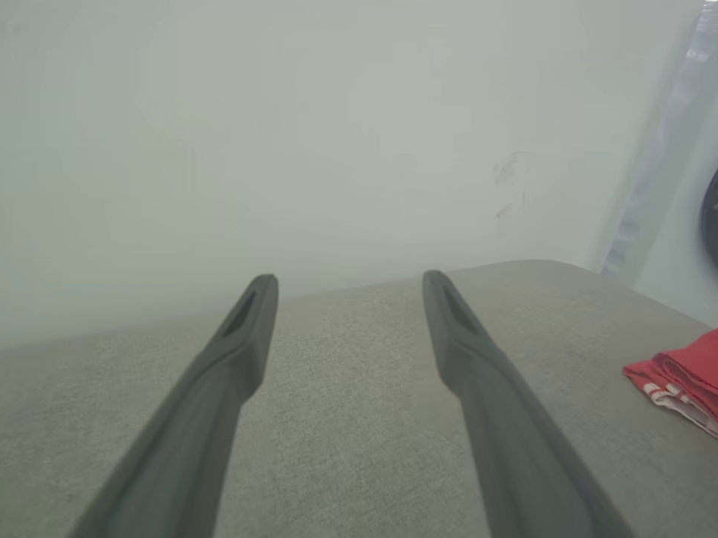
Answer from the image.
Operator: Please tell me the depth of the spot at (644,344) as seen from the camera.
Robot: 37 cm
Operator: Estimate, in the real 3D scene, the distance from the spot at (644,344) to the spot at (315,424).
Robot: 35 cm
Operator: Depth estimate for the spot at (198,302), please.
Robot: 54 cm
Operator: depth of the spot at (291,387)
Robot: 27 cm
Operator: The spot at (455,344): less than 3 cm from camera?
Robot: no
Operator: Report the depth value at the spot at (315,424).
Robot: 24 cm
